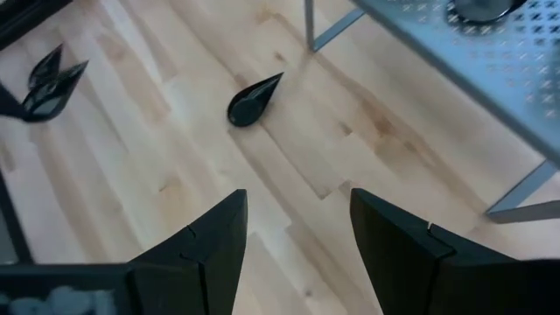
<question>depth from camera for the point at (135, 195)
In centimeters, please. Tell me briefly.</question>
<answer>The camera sees the point at (135, 195) at a depth of 39.3 centimeters.</answer>
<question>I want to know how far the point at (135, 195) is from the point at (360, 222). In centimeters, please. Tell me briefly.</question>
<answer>The point at (135, 195) and the point at (360, 222) sit about 37.3 centimeters from each other.</answer>
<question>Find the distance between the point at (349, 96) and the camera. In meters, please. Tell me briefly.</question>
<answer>Looking through the camera, the point at (349, 96) is about 0.384 meters away.</answer>
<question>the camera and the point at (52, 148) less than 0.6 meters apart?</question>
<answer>yes</answer>
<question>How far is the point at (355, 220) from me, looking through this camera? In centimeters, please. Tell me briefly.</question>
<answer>The camera sees the point at (355, 220) at a depth of 10.2 centimeters.</answer>
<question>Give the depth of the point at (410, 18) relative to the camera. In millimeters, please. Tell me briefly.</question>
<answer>The distance between the lens and the point at (410, 18) is 229 millimeters.</answer>
